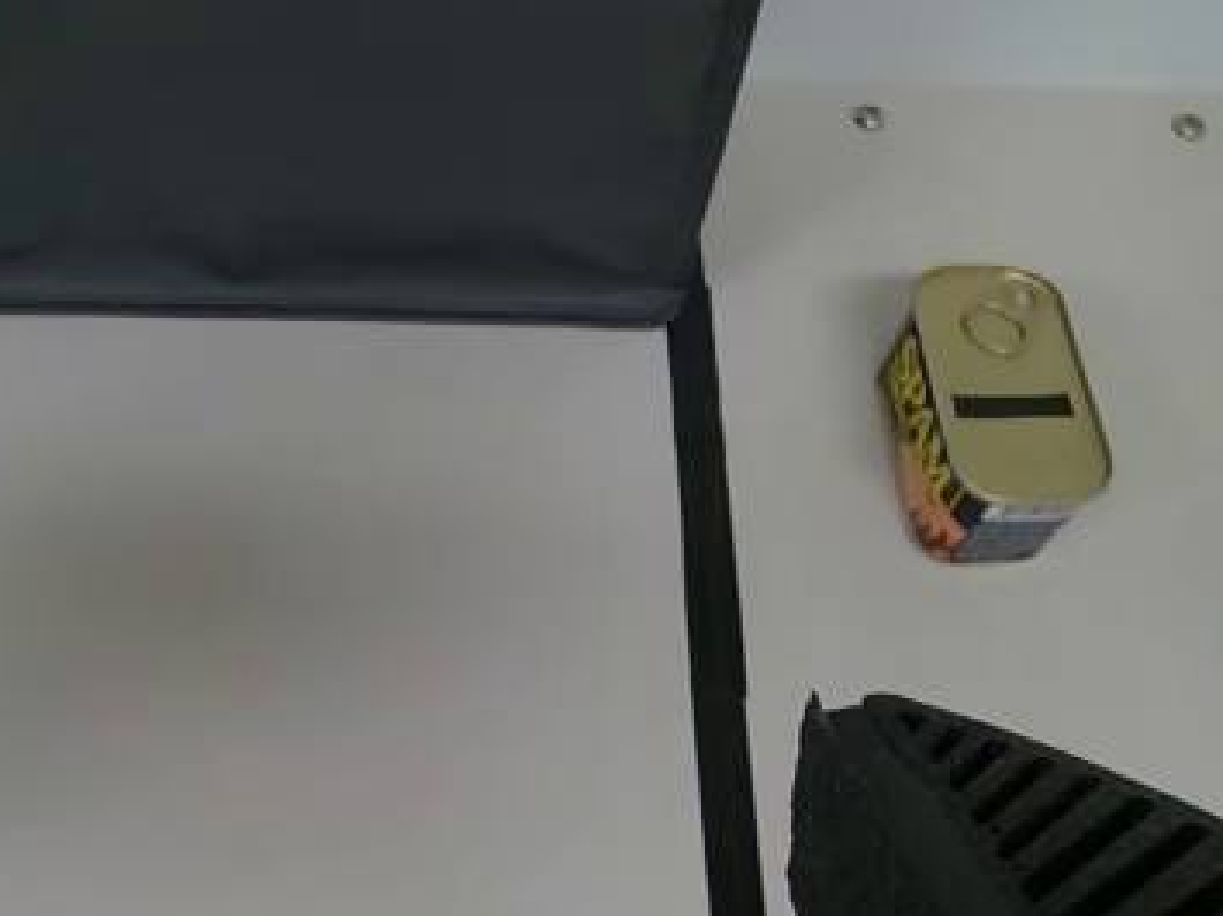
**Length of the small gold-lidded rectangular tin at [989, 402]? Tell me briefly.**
The estimate for the length of the small gold-lidded rectangular tin at [989, 402] is 107 millimeters.

